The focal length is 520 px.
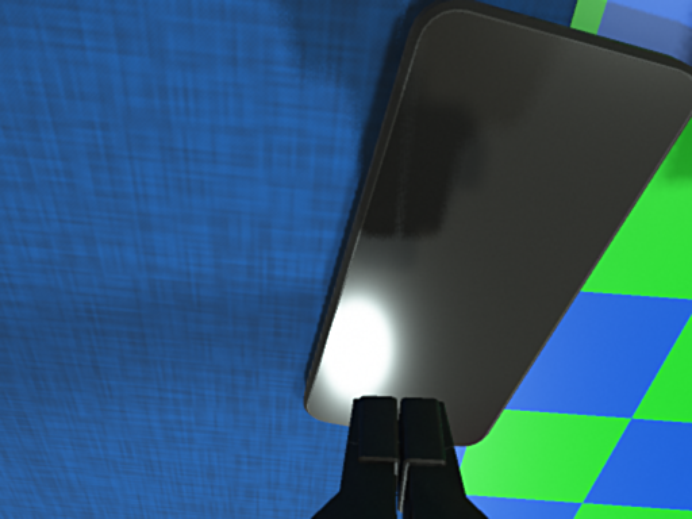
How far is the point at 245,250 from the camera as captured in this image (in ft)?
0.517

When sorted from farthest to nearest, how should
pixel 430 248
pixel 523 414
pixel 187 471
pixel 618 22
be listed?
pixel 187 471, pixel 523 414, pixel 430 248, pixel 618 22

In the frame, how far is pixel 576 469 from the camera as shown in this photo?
21.2 cm

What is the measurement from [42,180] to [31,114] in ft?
0.063

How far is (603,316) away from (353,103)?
10.4 centimetres

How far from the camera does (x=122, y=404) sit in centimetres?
20.0

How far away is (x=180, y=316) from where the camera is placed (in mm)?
174

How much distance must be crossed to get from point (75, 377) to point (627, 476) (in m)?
0.220

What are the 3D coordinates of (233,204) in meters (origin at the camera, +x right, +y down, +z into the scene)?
(-0.032, -0.016, 0.149)

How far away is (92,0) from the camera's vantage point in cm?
12.0

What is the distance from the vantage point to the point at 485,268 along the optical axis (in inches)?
5.80

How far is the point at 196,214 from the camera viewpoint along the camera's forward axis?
15.1 centimetres

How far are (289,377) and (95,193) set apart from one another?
0.292 feet

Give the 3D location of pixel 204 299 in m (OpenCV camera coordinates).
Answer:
(-0.045, 0.013, 0.169)

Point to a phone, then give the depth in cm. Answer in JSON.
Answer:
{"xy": [488, 207], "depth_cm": 13.6}

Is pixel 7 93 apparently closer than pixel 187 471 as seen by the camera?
Yes

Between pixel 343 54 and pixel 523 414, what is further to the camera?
pixel 523 414

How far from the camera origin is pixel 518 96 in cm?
12.0
